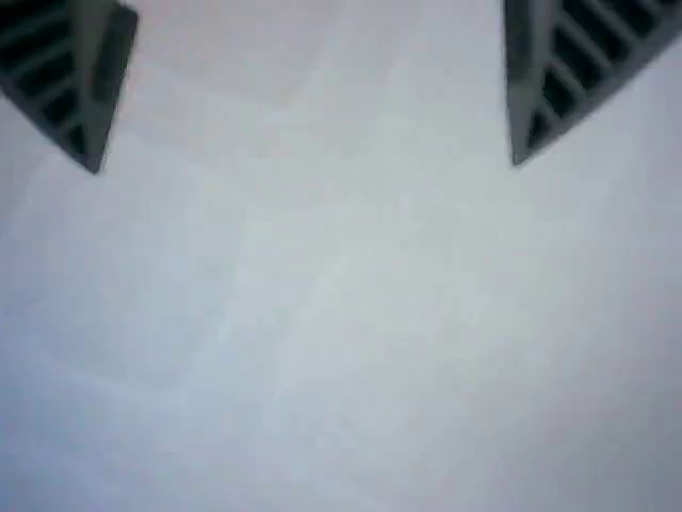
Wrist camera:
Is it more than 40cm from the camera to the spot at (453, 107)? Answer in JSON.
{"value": false}
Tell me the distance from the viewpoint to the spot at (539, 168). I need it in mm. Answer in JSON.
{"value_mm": 200}
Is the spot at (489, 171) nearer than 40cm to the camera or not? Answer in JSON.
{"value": true}
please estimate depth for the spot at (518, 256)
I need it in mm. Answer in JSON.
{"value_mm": 204}
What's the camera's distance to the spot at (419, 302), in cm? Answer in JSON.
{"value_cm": 20.3}
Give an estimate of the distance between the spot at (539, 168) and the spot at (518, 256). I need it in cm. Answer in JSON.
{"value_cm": 3.8}
